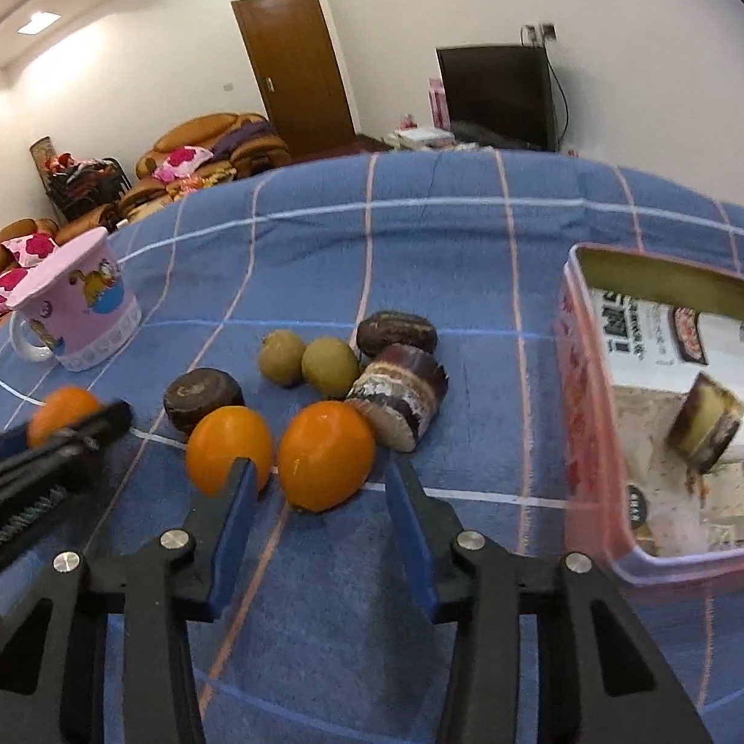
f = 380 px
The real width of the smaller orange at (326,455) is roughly 1.3 inches.
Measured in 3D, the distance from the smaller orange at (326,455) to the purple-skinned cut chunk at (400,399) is 1.3 inches.
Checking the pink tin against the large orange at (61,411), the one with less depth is the pink tin.
